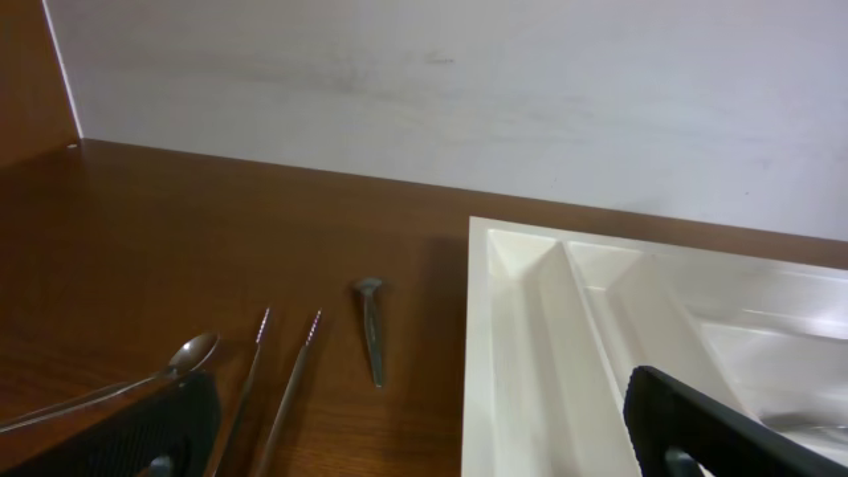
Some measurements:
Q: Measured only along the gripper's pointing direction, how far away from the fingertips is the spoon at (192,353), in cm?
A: around 16.7 cm
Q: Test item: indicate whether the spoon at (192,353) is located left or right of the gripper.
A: left
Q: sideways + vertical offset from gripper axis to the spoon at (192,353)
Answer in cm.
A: left: 16.6 cm, then down: 13.5 cm
